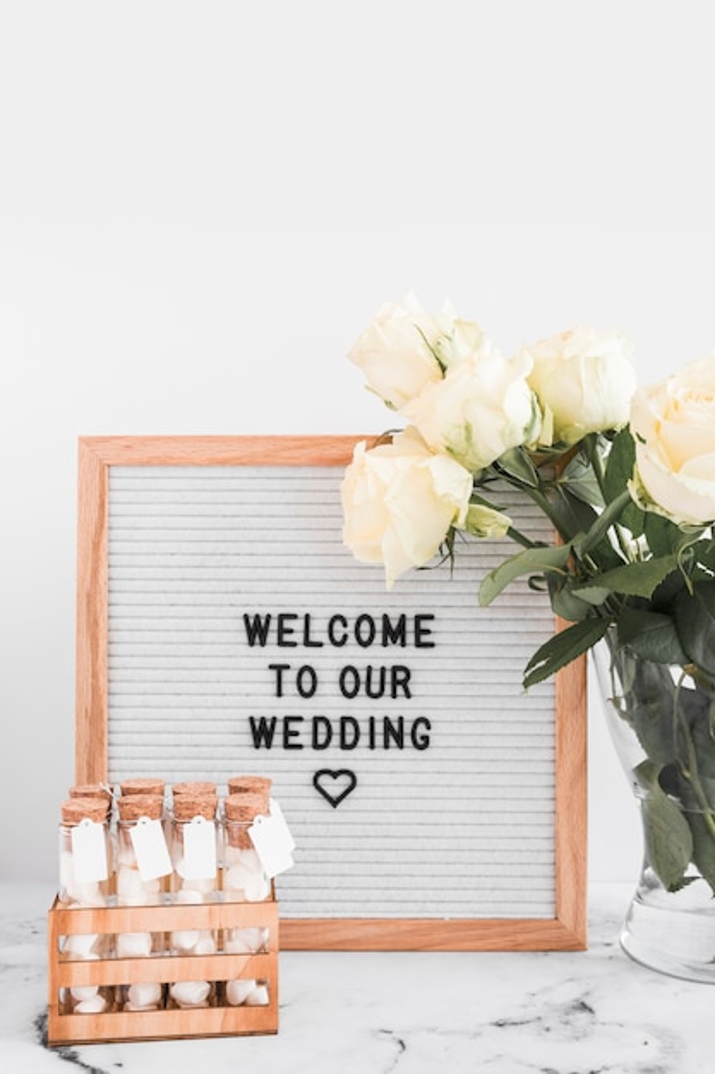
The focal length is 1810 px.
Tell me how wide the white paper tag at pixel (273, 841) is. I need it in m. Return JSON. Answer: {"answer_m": 0.022}
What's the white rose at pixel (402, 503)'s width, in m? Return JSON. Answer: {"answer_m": 0.069}
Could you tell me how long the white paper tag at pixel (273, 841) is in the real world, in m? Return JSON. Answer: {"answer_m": 0.042}
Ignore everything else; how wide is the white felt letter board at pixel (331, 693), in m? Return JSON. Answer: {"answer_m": 0.247}
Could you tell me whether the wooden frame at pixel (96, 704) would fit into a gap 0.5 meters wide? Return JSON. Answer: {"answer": true}
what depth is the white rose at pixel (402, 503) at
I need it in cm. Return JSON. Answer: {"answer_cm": 98.7}
